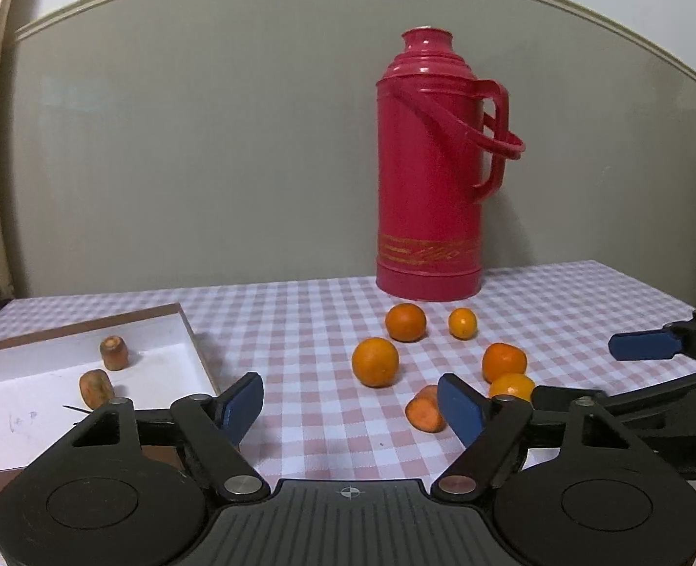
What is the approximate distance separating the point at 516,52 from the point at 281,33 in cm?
41.6

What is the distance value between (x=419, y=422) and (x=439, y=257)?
0.861ft

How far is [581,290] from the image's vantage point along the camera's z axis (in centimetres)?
49.1

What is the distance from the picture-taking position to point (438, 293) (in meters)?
0.464

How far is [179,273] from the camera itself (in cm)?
56.8

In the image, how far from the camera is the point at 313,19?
0.471 metres

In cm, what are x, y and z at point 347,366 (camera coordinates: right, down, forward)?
(-0.1, 7.6, 32.5)

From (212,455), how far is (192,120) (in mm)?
562

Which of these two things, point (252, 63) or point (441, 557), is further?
point (252, 63)

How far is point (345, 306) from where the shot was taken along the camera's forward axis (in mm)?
459

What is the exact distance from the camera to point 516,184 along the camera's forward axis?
0.593m

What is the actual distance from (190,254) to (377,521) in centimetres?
58.1

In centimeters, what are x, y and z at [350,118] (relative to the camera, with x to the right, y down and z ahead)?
(0.4, -25.6, 53.0)

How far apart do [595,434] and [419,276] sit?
392 millimetres

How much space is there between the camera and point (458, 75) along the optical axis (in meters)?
0.385

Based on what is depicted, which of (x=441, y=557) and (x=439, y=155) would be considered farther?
(x=439, y=155)

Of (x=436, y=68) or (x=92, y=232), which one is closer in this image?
(x=436, y=68)

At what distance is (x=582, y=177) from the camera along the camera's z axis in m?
0.604

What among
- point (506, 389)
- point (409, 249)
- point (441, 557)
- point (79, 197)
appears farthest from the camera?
point (79, 197)

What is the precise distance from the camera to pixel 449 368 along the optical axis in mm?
314

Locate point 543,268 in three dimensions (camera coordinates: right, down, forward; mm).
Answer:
(355, -28, 596)

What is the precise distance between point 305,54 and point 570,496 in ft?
1.974

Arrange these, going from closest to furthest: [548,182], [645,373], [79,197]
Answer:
[645,373], [79,197], [548,182]
